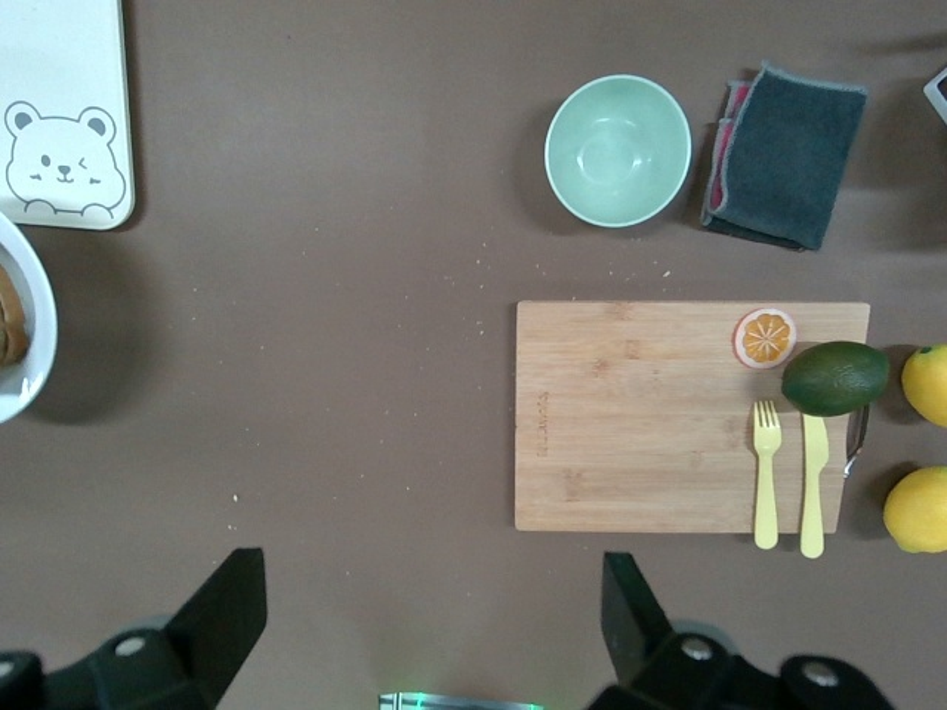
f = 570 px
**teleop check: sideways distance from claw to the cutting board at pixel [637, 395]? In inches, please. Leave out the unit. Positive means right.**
6.7

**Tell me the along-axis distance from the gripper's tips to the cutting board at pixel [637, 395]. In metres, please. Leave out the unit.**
0.390

